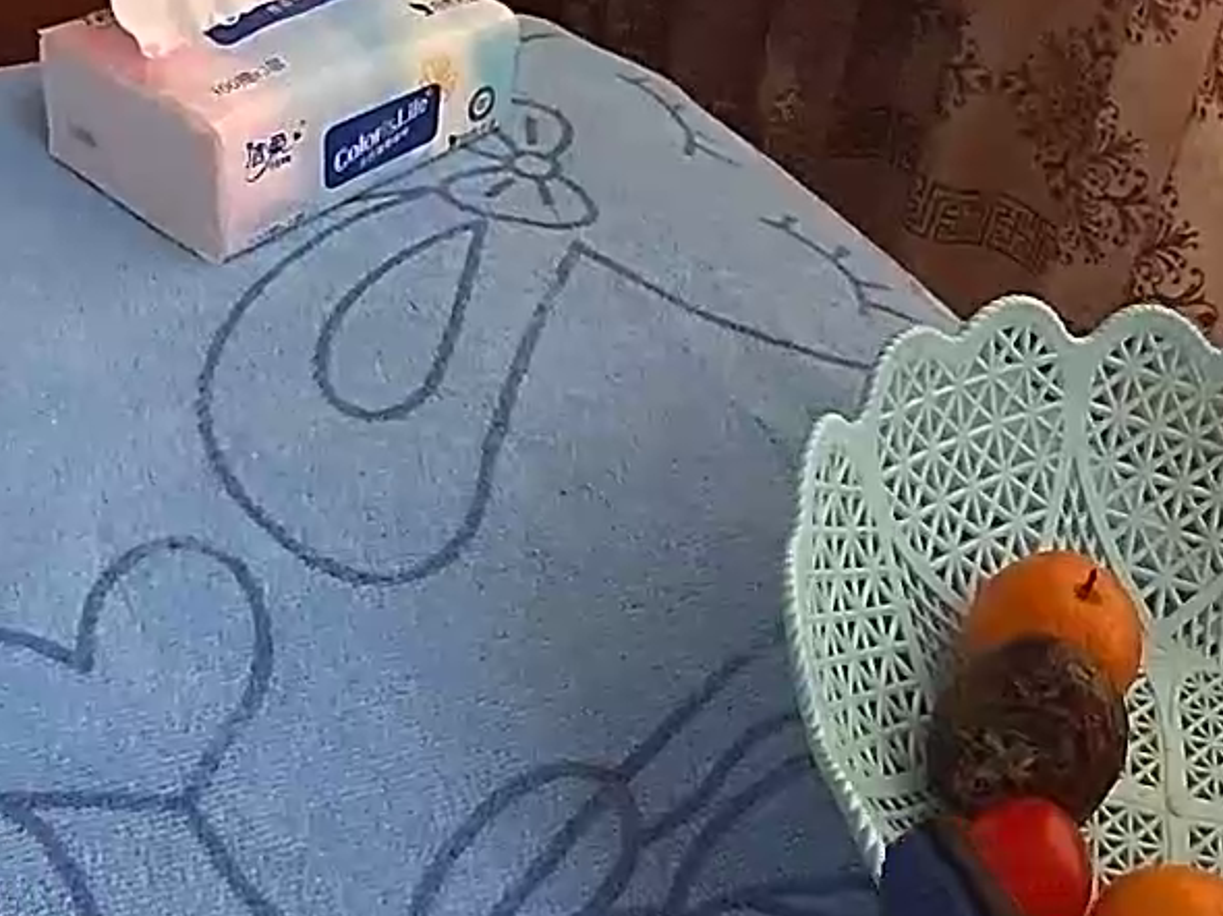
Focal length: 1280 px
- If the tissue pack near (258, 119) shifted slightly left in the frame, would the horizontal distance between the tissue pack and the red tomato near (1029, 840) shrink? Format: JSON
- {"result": "no"}
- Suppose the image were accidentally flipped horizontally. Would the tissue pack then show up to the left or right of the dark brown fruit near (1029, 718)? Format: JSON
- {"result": "right"}
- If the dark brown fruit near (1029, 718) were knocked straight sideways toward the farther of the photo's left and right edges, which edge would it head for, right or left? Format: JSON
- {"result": "left"}
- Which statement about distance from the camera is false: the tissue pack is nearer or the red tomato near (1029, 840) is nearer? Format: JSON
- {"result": "the tissue pack is nearer"}
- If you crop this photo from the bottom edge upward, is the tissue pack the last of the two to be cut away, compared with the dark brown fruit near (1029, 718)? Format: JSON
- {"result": "yes"}
